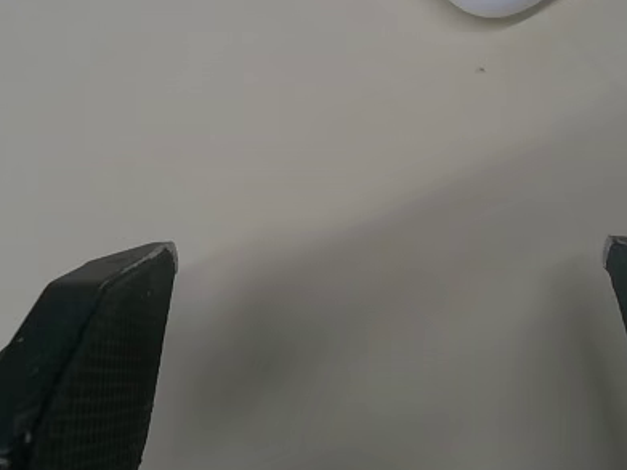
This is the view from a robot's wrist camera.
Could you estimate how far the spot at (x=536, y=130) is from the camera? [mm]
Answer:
121 mm
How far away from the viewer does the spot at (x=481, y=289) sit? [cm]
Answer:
11.0 cm
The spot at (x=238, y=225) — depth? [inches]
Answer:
4.7 in
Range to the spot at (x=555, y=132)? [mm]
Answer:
120 mm
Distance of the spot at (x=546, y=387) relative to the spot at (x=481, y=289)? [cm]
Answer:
2.0 cm
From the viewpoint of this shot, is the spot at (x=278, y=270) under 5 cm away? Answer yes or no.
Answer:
no
